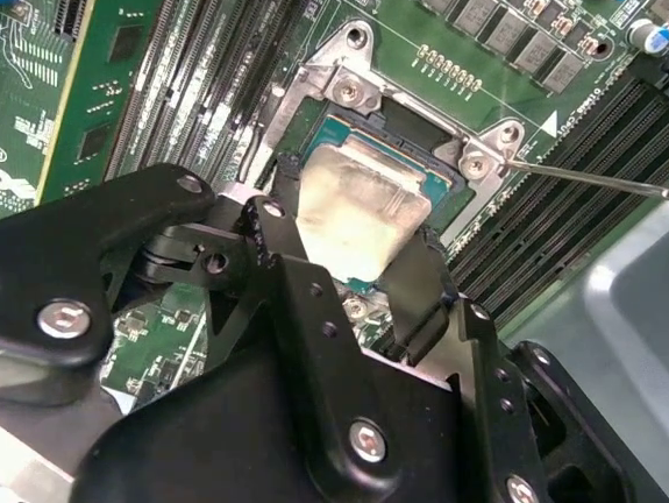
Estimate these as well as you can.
Given pixel x=208, y=226 and pixel x=578, y=117, return the one closer to the camera.
[A] pixel x=208, y=226
[B] pixel x=578, y=117
-> A
please estimate depth for pixel x=566, y=21
[A] 73mm
[B] 124mm
-> B
When you look at this picture and think about how far things are from the camera, which would you say is nearer, pixel x=545, y=332 or pixel x=555, y=408?
[A] pixel x=545, y=332
[B] pixel x=555, y=408
-> B
How far away from the viewer does pixel x=233, y=314 sit?
[A] 100mm
[B] 57mm
[C] 177mm
[D] 314mm
-> A
depth from camera for pixel x=133, y=314
[A] 392mm
[B] 188mm
-> B
